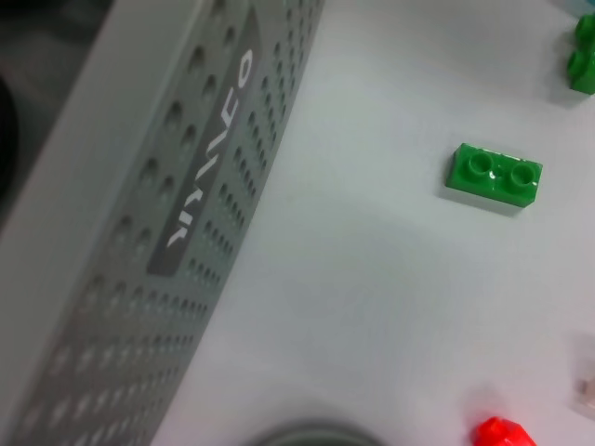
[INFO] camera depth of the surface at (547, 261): 8.6 in
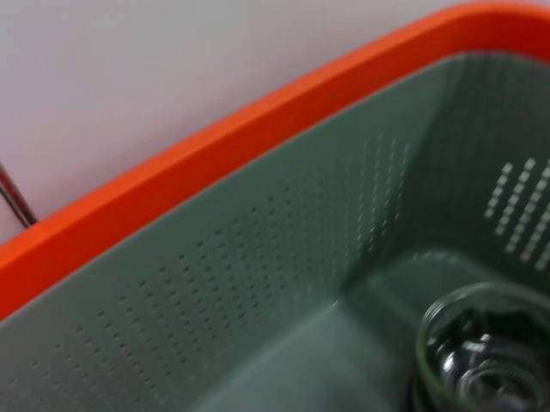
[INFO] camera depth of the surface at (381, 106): 9.9 in
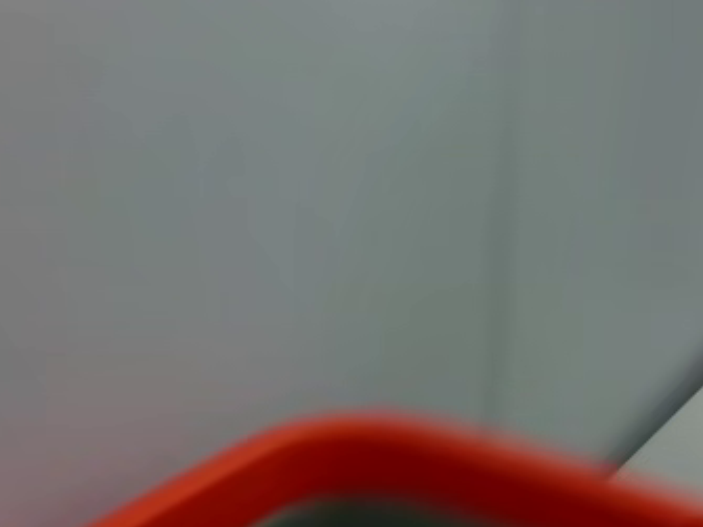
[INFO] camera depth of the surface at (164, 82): 13.9 in
